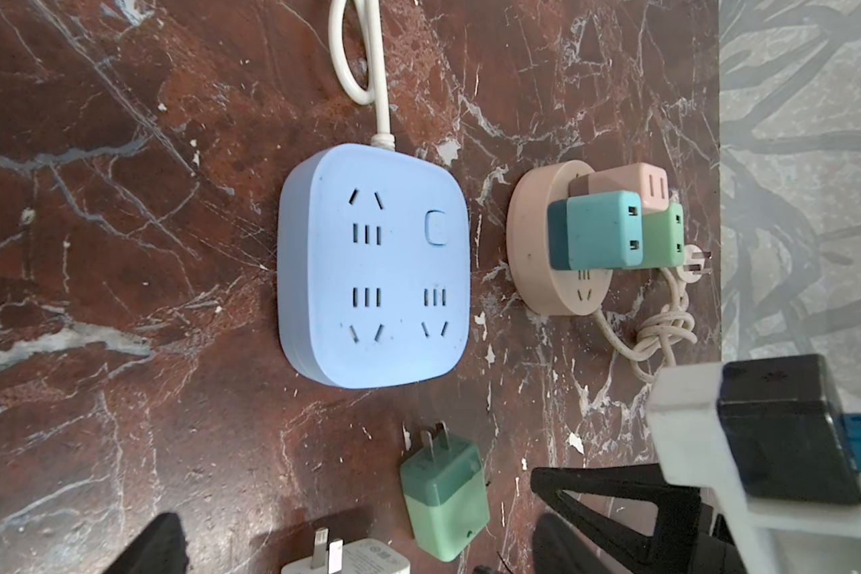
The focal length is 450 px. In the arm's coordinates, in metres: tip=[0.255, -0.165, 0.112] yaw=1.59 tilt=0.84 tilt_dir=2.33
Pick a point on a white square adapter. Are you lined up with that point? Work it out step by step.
White square adapter: pixel (374, 220)
Going straight down, the gripper lands at: (188, 439)
Error right in the picture ≈ 0.066 m
Error up in the picture ≈ 0.083 m
Picture right, in the arm's axes = (cos(yaw), sin(yaw)) = (cos(1.59), sin(1.59)) = (-0.019, 1.000)
Picture up, in the arm's axes = (-sin(yaw), cos(yaw)) = (-1.000, -0.019)
Move = error right × picture right + error up × picture up = 0.066 × (-0.019, 1.000) + 0.083 × (-1.000, -0.019) = (-0.084, 0.064) m
New position = tip + move = (0.255, -0.165) + (-0.084, 0.064) = (0.171, -0.101) m
Distance to move = √((-0.084)² + 0.064²) = 0.106 m
Lined up (within 0.02 m)? 0.106 ≥ 0.02, so no
